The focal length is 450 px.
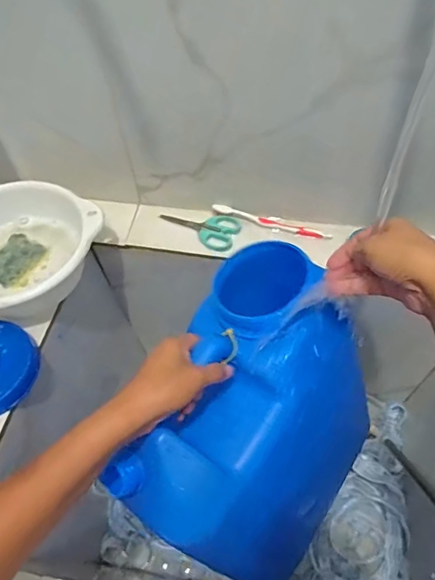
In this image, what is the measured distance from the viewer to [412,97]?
498 mm

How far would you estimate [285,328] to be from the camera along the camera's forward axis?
0.466 meters

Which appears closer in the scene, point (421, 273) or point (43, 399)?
point (421, 273)

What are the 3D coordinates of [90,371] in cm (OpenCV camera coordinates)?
(-19.7, 12.6, 70.5)

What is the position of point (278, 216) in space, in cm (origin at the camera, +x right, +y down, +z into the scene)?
(9.1, -10.9, 67.1)

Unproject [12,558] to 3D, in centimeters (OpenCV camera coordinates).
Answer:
(-15.2, 19.8, 33.9)

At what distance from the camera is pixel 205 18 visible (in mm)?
492

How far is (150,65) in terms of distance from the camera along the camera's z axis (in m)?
0.531

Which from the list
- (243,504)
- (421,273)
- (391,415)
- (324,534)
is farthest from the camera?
(391,415)

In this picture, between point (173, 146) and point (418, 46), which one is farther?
point (173, 146)

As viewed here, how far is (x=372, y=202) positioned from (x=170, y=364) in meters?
0.364

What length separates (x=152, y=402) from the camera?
1.289 feet

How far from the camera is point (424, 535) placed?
0.760m

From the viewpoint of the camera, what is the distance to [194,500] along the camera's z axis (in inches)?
16.90

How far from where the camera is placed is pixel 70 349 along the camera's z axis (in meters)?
0.650

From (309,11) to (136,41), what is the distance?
19.0cm

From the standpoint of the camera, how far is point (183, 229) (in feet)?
2.273

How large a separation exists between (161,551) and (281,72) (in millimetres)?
771

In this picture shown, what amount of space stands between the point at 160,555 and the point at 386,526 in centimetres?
39.5

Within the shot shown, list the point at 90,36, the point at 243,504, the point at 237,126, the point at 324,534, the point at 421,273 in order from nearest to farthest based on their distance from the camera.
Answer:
1. the point at 421,273
2. the point at 243,504
3. the point at 90,36
4. the point at 237,126
5. the point at 324,534

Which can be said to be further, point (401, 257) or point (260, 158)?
point (260, 158)

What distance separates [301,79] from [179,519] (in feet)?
1.599

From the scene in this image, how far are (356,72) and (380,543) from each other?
74.6 cm
